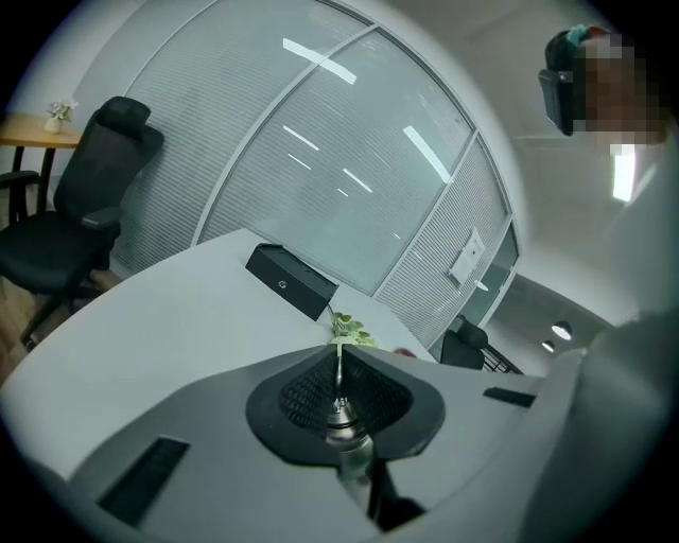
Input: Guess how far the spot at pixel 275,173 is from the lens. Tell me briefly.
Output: The spot at pixel 275,173 lies at roughly 68 cm from the camera.
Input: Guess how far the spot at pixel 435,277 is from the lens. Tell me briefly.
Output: The spot at pixel 435,277 lies at roughly 119 cm from the camera.
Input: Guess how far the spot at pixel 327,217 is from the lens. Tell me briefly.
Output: The spot at pixel 327,217 lies at roughly 82 cm from the camera.
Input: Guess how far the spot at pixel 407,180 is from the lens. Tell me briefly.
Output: The spot at pixel 407,180 lies at roughly 86 cm from the camera.
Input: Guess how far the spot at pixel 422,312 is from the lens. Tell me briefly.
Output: The spot at pixel 422,312 lies at roughly 129 cm from the camera.
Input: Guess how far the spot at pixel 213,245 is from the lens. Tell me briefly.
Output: The spot at pixel 213,245 lies at roughly 39 cm from the camera.
